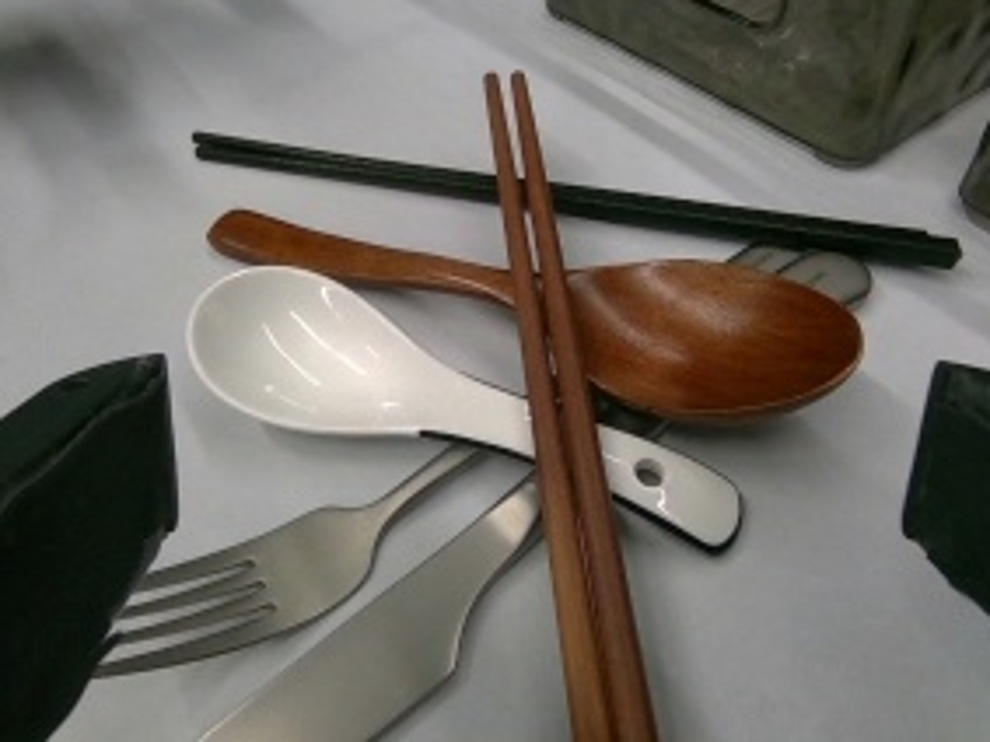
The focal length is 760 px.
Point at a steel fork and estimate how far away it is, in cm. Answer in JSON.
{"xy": [299, 575], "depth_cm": 16.0}
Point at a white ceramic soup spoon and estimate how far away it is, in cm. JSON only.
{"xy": [316, 362], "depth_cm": 18.6}
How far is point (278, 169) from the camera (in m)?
0.262
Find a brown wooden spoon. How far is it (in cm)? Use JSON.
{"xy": [701, 330], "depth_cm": 16.6}
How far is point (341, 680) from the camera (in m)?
0.143
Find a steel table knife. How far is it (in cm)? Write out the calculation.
Position in the image: (386, 652)
Endpoints: (364, 609), (430, 695)
Apparent size = √((430 - 364)² + (695 - 609)²) = 108 px
True size ≈ 2.0 cm
Distance from the camera = focal length × true size / apparent size = 760 × 2.0 / 108 = 14.1 cm
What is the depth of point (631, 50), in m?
0.274
